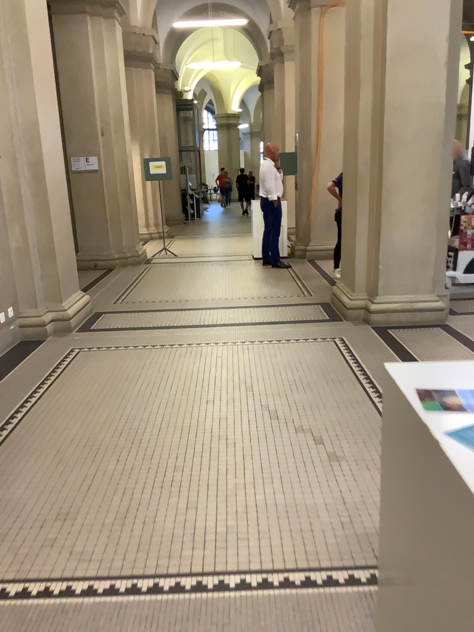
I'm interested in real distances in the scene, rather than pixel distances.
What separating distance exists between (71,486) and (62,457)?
1.06 ft

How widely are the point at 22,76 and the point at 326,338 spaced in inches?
141

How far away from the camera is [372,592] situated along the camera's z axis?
5.99 feet

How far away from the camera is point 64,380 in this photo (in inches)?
154

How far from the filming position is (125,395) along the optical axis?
143 inches

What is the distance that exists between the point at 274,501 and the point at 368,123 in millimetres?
3601

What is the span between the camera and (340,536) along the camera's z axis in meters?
2.15

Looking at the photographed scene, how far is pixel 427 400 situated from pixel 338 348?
3.39m

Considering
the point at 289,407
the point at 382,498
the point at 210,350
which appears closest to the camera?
the point at 382,498

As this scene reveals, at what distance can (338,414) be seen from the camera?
3.23m

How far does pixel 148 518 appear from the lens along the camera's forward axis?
2.30 m

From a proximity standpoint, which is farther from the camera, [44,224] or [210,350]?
[44,224]

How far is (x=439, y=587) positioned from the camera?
88 cm

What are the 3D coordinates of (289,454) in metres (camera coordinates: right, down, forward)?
(0.28, 0.77, 2.79)

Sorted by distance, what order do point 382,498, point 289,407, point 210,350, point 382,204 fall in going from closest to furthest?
point 382,498 < point 289,407 < point 210,350 < point 382,204

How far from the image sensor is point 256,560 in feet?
6.64

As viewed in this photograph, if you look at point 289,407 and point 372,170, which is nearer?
point 289,407

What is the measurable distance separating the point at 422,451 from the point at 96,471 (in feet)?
6.85

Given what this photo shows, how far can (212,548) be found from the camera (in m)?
2.10

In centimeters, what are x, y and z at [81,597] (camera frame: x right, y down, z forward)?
(-55, 102, 186)

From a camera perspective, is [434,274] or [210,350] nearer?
[210,350]

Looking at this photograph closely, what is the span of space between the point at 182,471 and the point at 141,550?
0.58 meters

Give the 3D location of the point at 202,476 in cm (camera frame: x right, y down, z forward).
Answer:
(-17, 83, 260)
